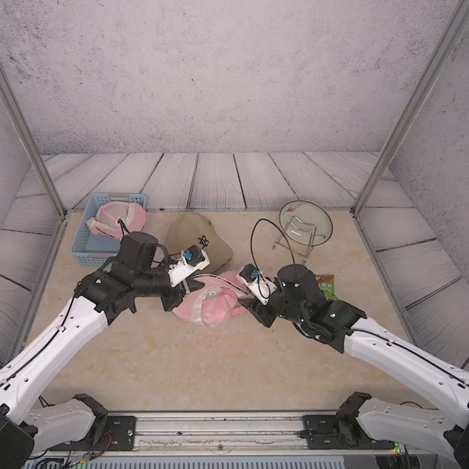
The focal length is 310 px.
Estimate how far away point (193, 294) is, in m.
0.704
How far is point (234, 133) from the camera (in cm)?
102.2
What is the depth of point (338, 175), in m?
1.152
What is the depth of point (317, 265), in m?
1.068
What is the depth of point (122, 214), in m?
1.125
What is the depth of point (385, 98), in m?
0.935
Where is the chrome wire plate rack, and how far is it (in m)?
(299, 237), 1.092 m
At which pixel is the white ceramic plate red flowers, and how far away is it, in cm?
(305, 223), 101.3 cm
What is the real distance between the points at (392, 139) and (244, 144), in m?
0.472
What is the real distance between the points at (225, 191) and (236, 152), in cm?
17.5
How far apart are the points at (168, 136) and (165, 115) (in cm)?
7.5
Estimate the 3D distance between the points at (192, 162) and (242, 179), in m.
0.201
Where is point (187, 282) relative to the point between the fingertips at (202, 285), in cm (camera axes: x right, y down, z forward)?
-3.5, -1.8, -7.0
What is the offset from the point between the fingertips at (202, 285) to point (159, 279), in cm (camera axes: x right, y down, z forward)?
-8.9, -2.7, -8.9
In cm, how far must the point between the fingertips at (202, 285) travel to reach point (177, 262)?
13.5
